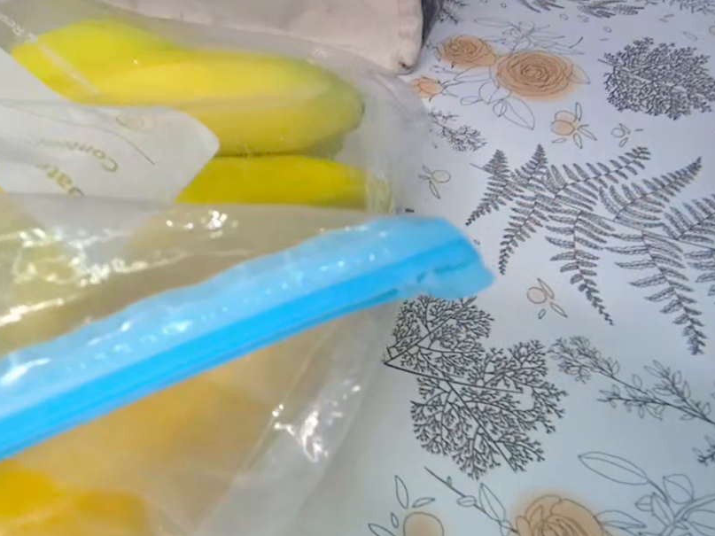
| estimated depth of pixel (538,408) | 23.0 centimetres. |
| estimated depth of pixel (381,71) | 35.4 centimetres. |
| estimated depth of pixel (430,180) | 30.2 centimetres. |
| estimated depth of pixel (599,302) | 26.0 centimetres. |
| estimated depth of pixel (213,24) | 38.2 centimetres. |
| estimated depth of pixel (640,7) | 39.0 centimetres. |
